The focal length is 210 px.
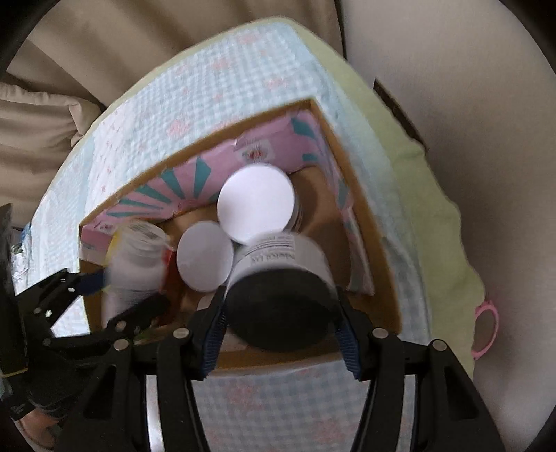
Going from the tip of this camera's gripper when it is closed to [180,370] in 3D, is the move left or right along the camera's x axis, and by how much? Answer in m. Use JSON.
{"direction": "left", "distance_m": 0.033}

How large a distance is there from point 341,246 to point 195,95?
1.115ft

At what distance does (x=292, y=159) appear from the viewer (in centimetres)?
19.7

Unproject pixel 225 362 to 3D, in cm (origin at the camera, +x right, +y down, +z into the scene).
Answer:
(-3.5, 8.5, 12.2)

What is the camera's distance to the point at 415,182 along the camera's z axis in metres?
0.210

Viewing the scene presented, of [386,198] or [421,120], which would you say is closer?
[386,198]

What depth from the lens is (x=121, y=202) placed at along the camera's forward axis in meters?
0.182

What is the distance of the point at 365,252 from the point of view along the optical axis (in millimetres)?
116

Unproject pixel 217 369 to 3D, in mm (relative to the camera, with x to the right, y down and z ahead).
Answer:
(-39, 88, 115)

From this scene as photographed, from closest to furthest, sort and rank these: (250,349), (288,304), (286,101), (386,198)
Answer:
(288,304)
(250,349)
(386,198)
(286,101)

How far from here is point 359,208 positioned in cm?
11.3

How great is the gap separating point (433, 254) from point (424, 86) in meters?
0.339

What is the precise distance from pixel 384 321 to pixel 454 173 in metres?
0.388

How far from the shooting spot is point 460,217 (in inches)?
7.51

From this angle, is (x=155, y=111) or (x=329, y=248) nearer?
(x=329, y=248)

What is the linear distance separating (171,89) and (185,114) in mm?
117

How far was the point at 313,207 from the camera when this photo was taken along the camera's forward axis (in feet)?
0.697

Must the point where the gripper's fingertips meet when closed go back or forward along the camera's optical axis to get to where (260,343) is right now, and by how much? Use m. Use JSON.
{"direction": "back", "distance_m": 0.036}

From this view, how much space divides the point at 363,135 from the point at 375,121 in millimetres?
50

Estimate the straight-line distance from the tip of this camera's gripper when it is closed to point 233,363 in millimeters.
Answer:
56

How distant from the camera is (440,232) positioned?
19.2cm

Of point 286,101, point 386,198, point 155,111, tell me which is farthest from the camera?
point 155,111

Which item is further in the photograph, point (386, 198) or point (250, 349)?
point (386, 198)

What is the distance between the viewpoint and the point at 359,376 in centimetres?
6.2

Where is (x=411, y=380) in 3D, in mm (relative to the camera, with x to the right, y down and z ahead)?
(144, 156, 155)

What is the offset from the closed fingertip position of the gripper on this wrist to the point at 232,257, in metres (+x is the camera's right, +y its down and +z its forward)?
(-0.042, -0.016, 0.059)

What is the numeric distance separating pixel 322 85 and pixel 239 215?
21.9 centimetres
